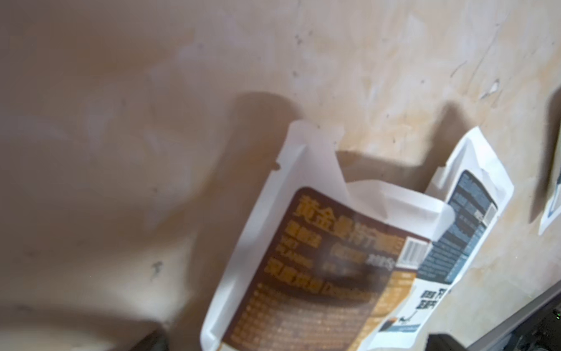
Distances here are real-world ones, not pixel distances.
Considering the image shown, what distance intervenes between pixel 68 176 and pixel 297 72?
63 mm

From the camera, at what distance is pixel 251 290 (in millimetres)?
88

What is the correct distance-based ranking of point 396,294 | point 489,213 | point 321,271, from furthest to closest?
point 489,213 → point 396,294 → point 321,271

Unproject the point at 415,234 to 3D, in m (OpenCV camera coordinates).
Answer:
(0.052, 0.021, 0.105)

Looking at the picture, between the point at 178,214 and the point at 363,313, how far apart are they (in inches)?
3.11

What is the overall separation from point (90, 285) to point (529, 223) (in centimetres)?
31.5

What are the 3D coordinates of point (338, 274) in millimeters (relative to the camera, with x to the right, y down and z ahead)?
(20, 32, 94)

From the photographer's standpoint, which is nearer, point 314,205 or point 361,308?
point 314,205

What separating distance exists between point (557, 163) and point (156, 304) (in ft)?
0.88

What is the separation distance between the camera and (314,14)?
3.17 inches

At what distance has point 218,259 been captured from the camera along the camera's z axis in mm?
94

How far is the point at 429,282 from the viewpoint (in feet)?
0.47

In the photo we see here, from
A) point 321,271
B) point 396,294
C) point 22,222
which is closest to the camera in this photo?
point 22,222

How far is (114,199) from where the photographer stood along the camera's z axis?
0.07 metres

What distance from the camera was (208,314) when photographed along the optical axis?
9.4cm

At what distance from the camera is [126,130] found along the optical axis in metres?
0.07

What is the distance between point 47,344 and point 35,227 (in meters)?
0.03

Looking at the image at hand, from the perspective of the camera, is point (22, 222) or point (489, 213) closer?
point (22, 222)

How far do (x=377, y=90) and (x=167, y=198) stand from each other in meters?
0.08

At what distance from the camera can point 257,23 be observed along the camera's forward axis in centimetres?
7.4

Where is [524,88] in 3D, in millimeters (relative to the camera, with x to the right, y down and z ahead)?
(134, -44, 150)

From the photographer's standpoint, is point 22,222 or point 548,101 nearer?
point 22,222

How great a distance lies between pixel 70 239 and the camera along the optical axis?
72 millimetres
